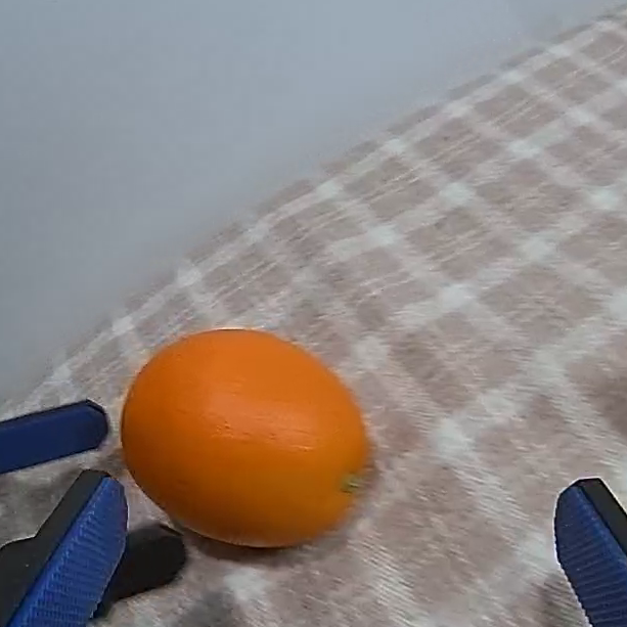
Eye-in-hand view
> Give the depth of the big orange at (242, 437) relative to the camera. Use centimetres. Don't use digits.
seventeen centimetres
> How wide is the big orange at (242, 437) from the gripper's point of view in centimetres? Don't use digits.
seven centimetres
